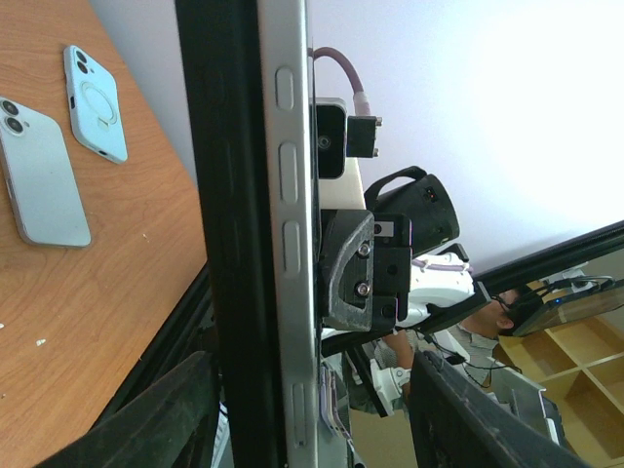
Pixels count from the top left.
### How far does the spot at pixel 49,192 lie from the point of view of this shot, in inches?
13.9 inches

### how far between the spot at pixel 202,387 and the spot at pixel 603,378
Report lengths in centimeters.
470.8 centimeters

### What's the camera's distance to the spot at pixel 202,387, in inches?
3.3 inches

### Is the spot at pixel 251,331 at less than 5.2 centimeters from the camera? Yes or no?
no

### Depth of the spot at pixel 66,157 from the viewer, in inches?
15.5 inches

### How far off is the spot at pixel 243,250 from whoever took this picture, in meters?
0.073 meters

